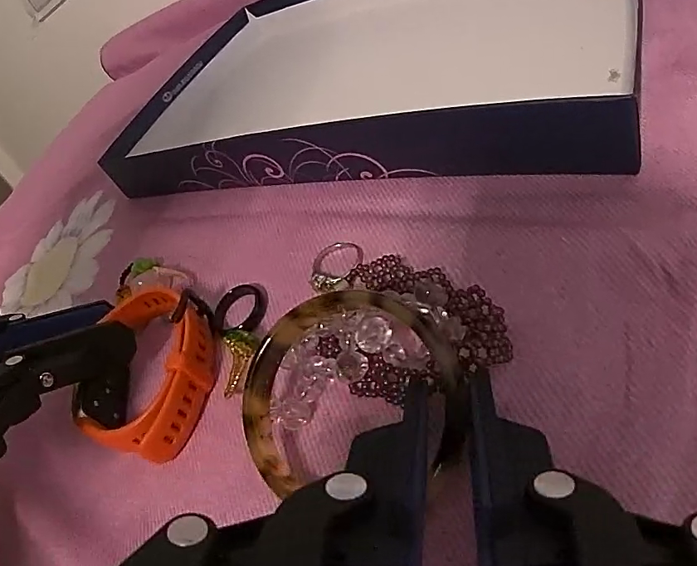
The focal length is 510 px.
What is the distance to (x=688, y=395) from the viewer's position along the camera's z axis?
0.320 ft

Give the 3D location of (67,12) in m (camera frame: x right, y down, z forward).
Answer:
(-0.451, -0.395, 0.613)

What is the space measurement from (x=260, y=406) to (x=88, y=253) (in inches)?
8.34

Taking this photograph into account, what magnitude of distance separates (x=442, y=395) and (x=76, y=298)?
233 mm

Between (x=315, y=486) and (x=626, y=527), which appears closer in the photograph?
(x=626, y=527)

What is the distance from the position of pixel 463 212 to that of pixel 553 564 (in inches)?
4.89

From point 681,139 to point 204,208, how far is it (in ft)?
0.708

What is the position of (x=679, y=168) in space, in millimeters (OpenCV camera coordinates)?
(105, -37, 135)

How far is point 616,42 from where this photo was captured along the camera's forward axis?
7.27 inches

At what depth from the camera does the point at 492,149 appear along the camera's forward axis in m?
0.160

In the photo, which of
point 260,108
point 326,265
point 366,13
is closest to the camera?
point 326,265

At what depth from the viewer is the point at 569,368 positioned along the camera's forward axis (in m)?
0.118

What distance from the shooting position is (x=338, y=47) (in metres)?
0.292

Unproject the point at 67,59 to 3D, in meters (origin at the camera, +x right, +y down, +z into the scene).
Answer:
(-0.499, -0.365, 0.716)

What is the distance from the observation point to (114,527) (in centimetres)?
15.7

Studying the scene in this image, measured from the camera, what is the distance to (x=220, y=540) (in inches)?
2.84

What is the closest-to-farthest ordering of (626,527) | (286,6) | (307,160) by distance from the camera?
(626,527), (307,160), (286,6)

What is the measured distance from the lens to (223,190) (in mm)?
250

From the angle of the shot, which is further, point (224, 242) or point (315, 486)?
point (224, 242)

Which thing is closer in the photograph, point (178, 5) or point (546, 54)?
point (546, 54)

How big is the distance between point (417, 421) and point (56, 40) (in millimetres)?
891

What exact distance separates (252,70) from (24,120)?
1.003 meters

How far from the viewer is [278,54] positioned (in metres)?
0.331
